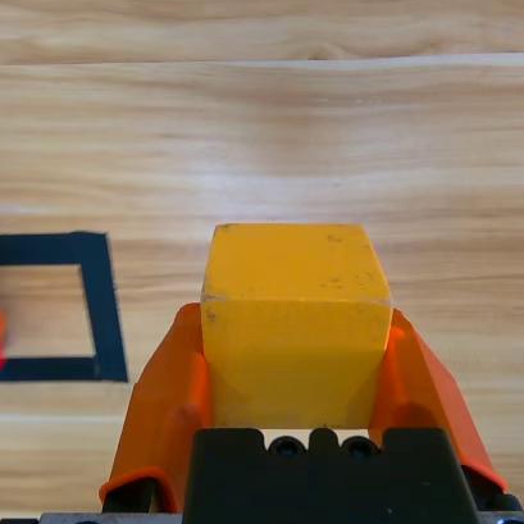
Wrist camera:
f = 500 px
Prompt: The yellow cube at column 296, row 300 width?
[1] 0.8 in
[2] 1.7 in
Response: 2

